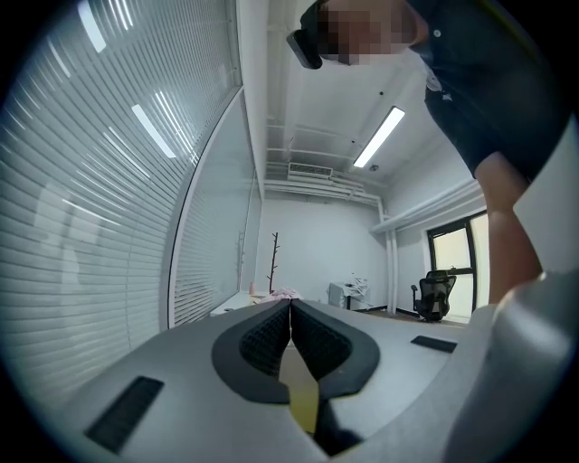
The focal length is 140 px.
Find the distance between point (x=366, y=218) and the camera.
3.248 m
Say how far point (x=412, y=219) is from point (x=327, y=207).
1.884 m
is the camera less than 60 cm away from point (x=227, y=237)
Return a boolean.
false
